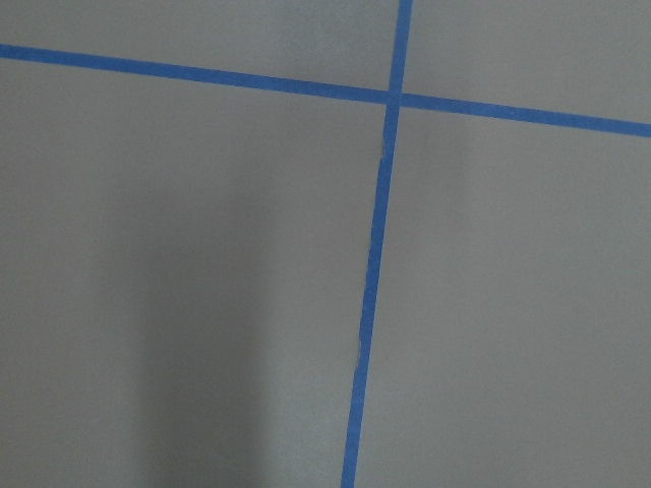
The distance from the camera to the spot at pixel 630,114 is 36.2 cm.
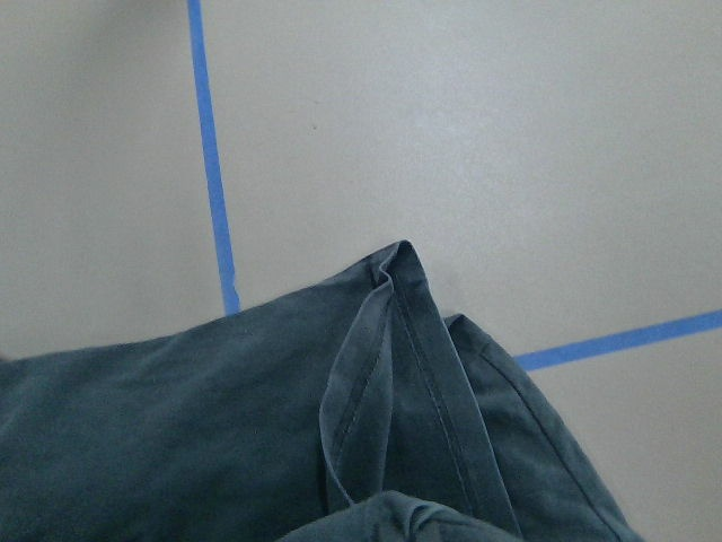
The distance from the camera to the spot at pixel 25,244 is 33.7 cm.
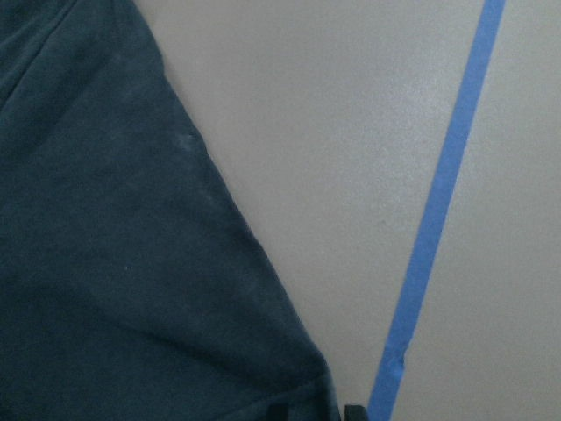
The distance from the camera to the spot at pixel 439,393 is 16.7 cm.
